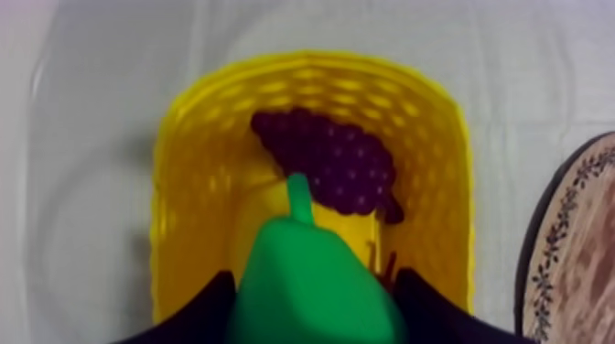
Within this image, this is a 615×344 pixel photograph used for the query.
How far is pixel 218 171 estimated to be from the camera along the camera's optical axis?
281mm

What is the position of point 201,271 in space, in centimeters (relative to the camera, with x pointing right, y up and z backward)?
(-7.8, -7.1, -24.9)

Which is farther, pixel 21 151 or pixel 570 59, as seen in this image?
pixel 21 151

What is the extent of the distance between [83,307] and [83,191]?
0.132 meters

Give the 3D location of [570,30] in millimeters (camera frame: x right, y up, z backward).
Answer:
(307, 169, -303)

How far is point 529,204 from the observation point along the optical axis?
288 millimetres

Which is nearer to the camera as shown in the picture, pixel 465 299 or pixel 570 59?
pixel 465 299

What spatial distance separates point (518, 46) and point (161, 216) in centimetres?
36.6

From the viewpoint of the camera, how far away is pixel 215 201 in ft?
0.909

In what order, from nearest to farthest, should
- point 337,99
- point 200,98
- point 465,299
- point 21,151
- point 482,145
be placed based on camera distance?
point 465,299
point 200,98
point 337,99
point 482,145
point 21,151

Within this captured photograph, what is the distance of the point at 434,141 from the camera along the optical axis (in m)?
0.225

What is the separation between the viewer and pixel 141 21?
1.132 feet

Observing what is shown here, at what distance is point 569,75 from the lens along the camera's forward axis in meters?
0.298

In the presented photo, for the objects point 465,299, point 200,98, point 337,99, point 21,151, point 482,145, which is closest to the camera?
point 465,299

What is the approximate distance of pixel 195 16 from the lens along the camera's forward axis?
338 mm

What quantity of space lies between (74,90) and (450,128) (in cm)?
39.9

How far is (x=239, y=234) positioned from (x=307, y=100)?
12.4cm

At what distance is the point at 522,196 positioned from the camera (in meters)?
0.290

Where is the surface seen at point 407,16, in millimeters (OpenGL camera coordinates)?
(99, 157, -316)

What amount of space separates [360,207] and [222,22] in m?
0.232

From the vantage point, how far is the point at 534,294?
0.267m

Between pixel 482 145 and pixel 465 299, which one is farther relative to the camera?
pixel 482 145

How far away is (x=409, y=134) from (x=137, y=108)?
0.878 ft
